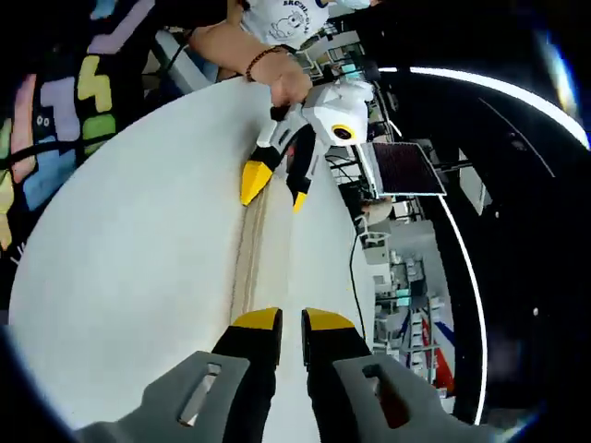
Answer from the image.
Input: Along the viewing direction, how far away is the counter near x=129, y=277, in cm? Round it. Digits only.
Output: 9
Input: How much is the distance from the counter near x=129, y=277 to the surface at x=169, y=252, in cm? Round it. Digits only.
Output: 4
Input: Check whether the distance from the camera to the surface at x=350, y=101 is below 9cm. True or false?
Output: False.
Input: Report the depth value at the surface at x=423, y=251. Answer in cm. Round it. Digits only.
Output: 475
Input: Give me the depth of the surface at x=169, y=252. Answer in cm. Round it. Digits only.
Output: 13
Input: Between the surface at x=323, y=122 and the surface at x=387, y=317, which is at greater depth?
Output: surface at x=387, y=317
